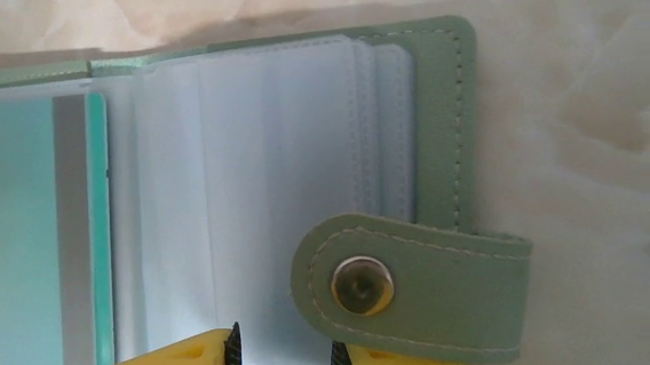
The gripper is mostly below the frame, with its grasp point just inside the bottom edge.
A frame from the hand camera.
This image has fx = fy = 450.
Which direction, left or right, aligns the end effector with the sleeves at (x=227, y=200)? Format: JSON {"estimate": "left"}
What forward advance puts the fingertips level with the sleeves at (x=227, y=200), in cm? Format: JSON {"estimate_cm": 2.1}
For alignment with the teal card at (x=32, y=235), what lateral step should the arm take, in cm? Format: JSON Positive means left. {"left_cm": 7.5}
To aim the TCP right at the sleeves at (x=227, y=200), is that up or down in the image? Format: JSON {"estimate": "up"}
